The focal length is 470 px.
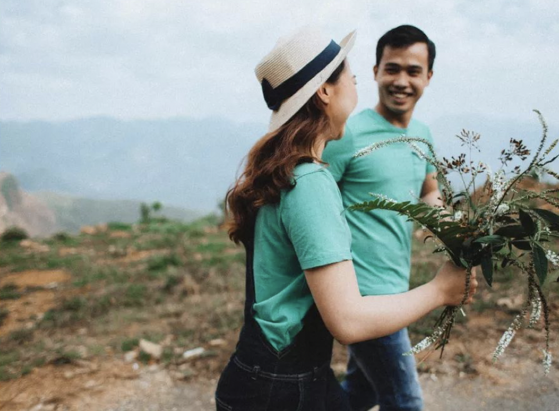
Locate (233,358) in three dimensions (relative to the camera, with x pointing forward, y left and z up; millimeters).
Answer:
(1595, 158, -525)

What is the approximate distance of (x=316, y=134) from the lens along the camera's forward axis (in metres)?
1.46

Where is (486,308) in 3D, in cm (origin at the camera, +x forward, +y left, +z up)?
(465, -207, -103)

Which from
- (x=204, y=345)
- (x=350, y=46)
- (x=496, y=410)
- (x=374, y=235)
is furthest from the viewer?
(x=204, y=345)

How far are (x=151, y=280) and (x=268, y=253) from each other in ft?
17.0

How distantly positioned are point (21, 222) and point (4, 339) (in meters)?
24.6

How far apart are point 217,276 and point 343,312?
16.7 feet

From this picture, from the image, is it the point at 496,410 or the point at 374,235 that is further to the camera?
the point at 496,410

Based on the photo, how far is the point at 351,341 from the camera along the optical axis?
128cm

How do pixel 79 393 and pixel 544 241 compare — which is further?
pixel 79 393

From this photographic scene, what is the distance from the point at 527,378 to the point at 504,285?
1709 millimetres

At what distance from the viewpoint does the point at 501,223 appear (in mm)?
1467

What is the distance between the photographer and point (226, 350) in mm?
4242

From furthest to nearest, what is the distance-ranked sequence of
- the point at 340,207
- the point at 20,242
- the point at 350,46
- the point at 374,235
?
the point at 20,242
the point at 374,235
the point at 350,46
the point at 340,207

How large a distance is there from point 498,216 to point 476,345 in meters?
3.01

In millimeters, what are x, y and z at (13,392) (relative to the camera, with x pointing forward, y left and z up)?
(3629, 2073, -1457)

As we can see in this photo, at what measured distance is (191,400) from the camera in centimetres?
359

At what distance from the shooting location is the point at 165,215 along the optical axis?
11945mm

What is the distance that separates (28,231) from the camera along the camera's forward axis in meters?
10.1

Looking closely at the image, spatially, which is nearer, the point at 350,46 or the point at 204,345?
the point at 350,46

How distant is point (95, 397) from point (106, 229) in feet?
24.7

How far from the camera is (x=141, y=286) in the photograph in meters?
5.92

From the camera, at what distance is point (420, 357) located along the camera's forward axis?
12.5ft
